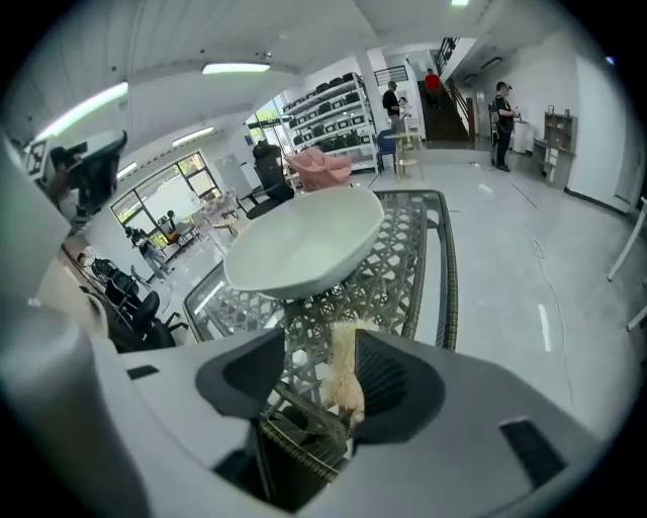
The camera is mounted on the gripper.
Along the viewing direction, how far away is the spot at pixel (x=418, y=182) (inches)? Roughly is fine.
79
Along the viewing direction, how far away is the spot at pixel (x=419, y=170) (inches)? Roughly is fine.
94
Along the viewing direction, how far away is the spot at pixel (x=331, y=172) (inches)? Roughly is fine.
66
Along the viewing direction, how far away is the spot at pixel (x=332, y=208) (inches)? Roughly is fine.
15
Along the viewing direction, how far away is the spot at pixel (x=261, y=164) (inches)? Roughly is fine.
66
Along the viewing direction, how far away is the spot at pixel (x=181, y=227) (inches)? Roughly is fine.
128
